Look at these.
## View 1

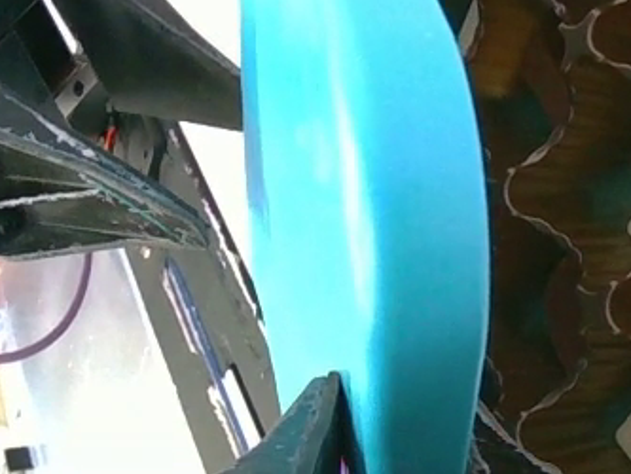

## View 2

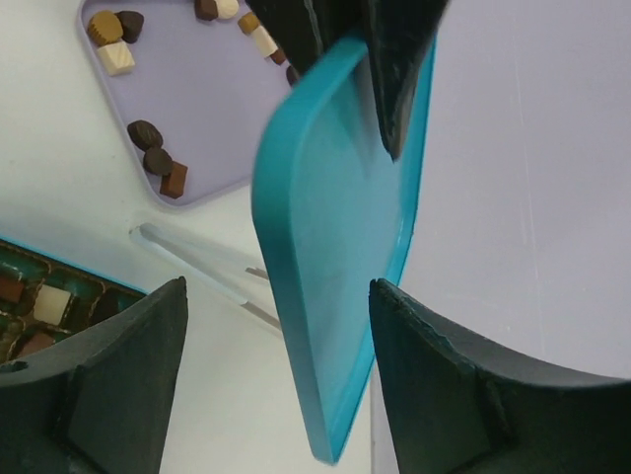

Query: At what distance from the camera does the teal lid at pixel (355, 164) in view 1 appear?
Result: Approximately 86 millimetres.
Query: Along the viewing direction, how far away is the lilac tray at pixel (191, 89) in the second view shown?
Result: Approximately 471 millimetres.
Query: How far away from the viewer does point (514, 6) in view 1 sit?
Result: Approximately 237 millimetres.
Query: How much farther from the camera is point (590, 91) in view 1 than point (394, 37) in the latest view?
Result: 93 millimetres.
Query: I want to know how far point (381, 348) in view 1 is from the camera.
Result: Approximately 88 millimetres.
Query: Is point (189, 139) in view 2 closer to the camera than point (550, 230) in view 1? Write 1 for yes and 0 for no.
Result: 0
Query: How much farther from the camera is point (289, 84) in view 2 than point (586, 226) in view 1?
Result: 379 millimetres.
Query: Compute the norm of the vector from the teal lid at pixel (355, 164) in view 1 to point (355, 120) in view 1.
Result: Approximately 5 millimetres.
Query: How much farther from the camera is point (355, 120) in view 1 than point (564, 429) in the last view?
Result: 33 millimetres.
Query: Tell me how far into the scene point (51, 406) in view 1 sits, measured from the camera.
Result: Approximately 804 millimetres.
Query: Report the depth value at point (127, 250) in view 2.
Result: Approximately 393 millimetres.
